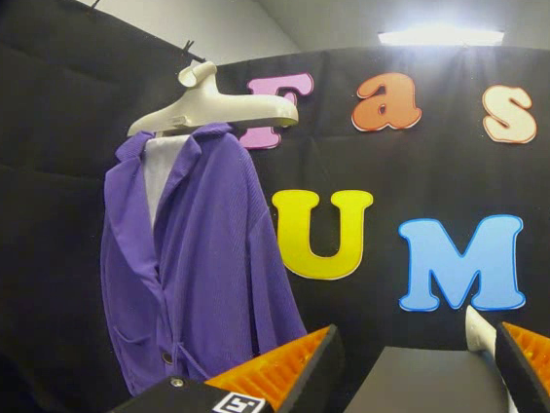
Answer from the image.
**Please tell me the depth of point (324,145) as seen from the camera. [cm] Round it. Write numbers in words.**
One hundred two centimetres

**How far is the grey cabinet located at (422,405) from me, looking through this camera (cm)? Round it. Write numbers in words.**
Thirty-four centimetres

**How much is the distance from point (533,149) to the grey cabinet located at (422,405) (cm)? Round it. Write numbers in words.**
Eighty-five centimetres

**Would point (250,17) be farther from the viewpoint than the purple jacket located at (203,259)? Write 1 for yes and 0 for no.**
1

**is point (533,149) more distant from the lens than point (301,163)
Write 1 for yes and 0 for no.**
0

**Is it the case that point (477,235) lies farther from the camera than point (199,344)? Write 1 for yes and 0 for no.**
1

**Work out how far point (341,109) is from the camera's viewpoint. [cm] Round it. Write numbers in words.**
One hundred three centimetres

